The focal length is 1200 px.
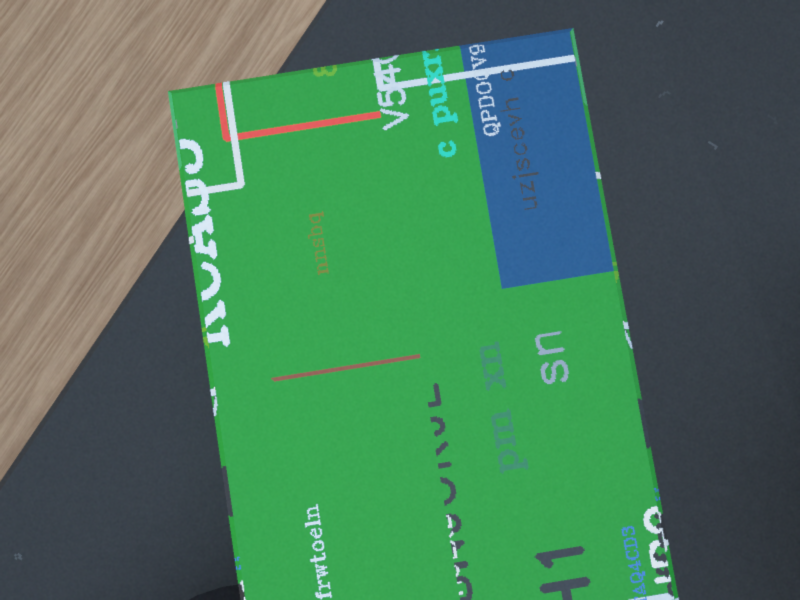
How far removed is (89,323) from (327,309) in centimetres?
103.6

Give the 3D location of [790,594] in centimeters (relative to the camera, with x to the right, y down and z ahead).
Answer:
(10.7, 8.1, 33.0)

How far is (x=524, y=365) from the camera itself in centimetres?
17.7

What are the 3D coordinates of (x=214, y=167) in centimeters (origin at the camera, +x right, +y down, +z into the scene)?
(-2.8, -2.0, 18.1)

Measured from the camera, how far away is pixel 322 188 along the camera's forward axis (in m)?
0.18

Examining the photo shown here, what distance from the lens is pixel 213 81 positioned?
1.20 m

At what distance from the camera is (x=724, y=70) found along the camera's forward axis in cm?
34.8

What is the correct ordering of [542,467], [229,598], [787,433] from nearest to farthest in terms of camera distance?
1. [542,467]
2. [229,598]
3. [787,433]

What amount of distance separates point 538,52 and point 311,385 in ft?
0.20

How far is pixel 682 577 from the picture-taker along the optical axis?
1.085 feet

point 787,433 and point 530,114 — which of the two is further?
point 787,433

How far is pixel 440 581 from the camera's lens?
17.4 centimetres

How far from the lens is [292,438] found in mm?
176

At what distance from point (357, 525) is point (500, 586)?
22 mm

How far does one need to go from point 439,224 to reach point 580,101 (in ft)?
0.09

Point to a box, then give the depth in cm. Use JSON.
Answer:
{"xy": [419, 331], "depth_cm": 17.8}

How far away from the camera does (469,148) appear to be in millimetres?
181

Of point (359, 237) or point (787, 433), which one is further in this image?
point (787, 433)
